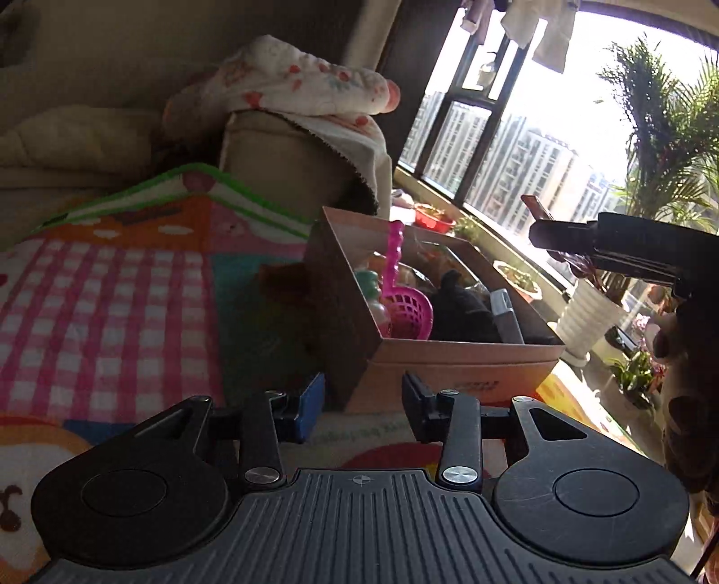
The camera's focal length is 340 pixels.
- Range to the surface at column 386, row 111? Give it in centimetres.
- 53.3 cm or so.
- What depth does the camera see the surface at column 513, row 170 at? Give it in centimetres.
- Depth: 233.1 cm.
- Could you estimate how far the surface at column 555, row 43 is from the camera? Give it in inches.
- It's about 54.2 in away.
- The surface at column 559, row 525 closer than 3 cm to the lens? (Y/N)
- N
